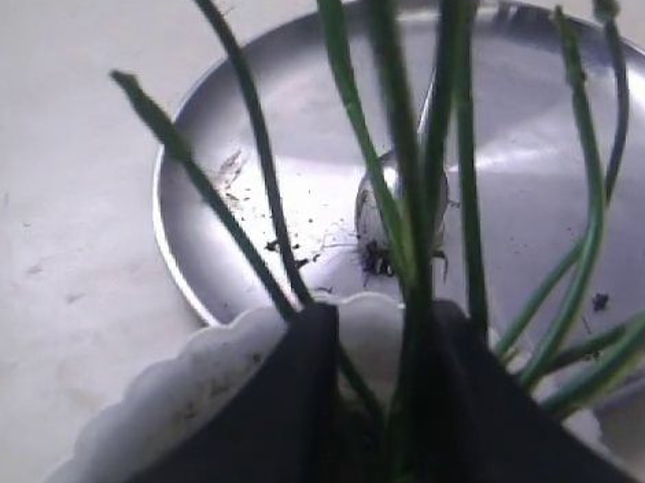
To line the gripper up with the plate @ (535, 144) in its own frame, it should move 8cm to the right and 3cm down.
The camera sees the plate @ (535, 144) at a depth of 32cm.
